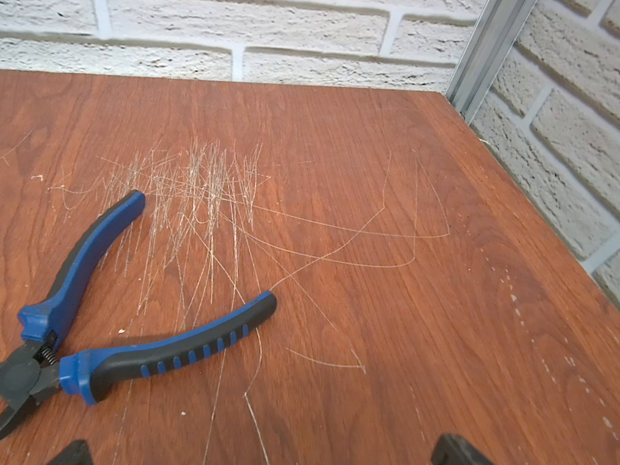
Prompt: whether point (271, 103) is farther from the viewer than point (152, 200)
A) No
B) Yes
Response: B)

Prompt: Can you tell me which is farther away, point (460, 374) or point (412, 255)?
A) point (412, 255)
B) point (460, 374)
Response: A)

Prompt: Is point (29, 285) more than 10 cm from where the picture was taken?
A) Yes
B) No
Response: A)

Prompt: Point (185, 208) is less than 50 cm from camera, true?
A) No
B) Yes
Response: B)

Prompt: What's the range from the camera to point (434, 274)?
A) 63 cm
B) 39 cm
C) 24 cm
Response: C)

